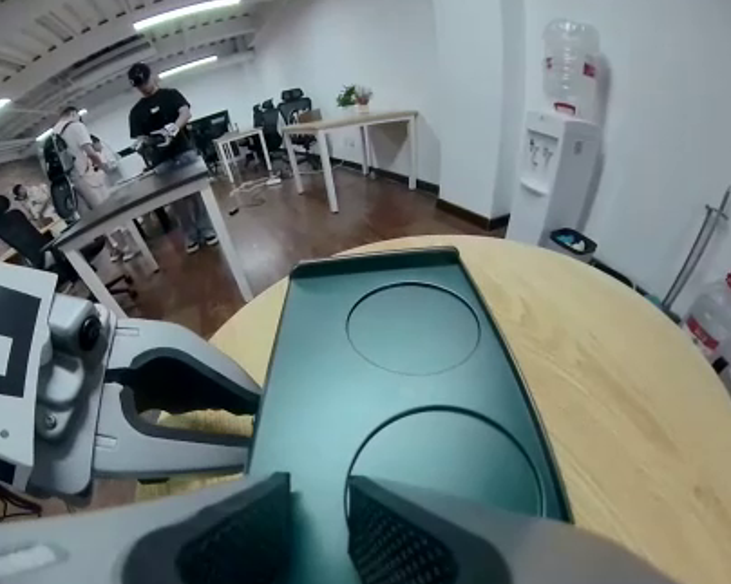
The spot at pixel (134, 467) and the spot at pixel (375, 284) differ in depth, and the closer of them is the spot at pixel (134, 467).
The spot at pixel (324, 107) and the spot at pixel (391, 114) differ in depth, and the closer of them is the spot at pixel (391, 114).
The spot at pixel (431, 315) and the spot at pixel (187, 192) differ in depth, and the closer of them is the spot at pixel (431, 315).
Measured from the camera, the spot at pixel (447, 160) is 1.940 m away.
